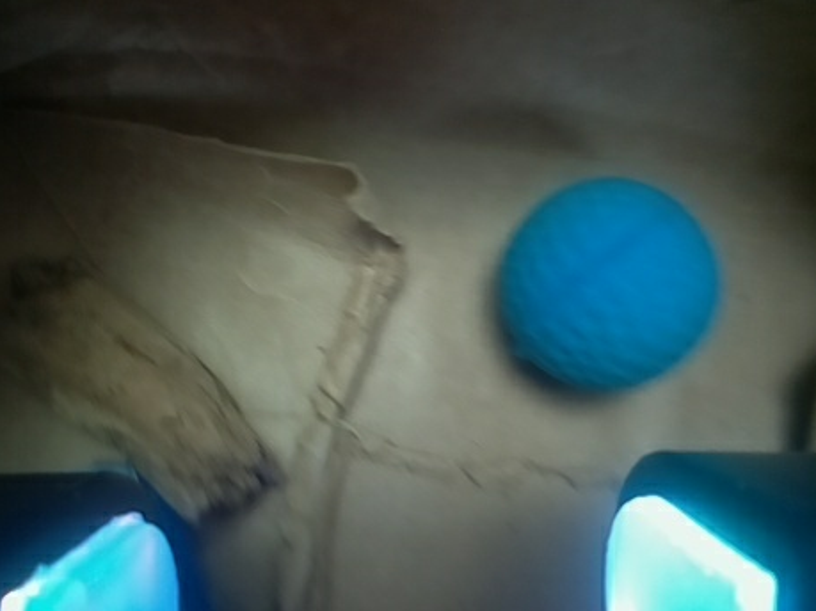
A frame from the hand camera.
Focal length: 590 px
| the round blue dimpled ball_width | 0.040 meters |
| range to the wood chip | 0.099 meters |
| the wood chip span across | 0.022 meters |
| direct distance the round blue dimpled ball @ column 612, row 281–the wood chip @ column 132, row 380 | 0.083 meters |
